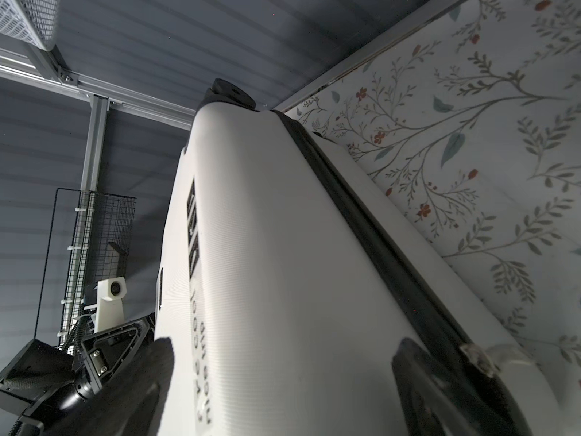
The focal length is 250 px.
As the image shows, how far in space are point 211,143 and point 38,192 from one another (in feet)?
2.147

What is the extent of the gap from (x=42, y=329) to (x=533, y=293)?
0.896 metres

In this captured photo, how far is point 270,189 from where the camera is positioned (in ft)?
0.540

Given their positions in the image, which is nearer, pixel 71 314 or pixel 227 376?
pixel 227 376

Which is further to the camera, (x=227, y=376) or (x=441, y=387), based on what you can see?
(x=227, y=376)

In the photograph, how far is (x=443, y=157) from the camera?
241 millimetres

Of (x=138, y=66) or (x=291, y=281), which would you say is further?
(x=138, y=66)

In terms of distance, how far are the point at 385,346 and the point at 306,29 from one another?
1.314 feet

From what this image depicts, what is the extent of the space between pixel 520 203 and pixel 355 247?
141mm

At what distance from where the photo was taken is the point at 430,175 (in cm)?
25.1

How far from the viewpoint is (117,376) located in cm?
7.3

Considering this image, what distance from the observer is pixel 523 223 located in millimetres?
188

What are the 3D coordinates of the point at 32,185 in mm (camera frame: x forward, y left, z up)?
(557, 608, 72)

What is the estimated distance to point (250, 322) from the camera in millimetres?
114

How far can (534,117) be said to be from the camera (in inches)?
7.42

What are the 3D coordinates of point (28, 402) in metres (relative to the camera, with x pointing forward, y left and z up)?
(0.318, 0.347, -0.229)

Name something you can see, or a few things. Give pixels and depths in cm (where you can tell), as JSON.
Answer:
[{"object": "black zipper", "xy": [363, 226]}, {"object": "lid", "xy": [268, 264], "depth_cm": 12.8}]

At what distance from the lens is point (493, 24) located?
216mm
